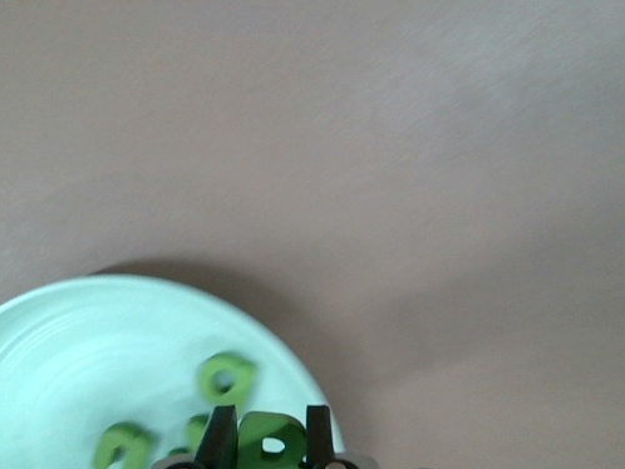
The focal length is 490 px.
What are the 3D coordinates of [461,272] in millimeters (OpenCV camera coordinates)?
(65, 17, 215)

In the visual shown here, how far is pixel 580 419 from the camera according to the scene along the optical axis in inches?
8.77

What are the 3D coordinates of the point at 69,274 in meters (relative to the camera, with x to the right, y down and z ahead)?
(-0.110, 0.018, 0.217)

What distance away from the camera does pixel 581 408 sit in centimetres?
22.2

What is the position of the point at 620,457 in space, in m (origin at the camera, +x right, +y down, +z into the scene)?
(0.145, 0.105, 0.225)

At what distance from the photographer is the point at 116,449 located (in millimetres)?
216

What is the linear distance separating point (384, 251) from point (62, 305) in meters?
0.143

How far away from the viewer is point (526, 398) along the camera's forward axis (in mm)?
222

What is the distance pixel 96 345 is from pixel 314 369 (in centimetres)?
10.0

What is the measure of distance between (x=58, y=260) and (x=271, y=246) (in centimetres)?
9.7

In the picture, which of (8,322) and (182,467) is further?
(8,322)

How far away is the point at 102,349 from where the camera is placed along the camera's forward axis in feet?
0.708

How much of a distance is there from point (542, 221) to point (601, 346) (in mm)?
65

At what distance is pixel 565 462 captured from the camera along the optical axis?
0.740 ft

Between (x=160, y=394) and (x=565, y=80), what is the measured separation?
0.223m

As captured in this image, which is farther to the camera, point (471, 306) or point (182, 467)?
point (471, 306)

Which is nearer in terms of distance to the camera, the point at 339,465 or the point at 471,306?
the point at 339,465

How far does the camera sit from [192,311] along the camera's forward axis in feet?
0.690

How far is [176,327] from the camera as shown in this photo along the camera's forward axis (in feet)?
0.697

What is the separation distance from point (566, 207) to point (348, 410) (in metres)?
0.133

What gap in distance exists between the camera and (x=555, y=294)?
216 millimetres
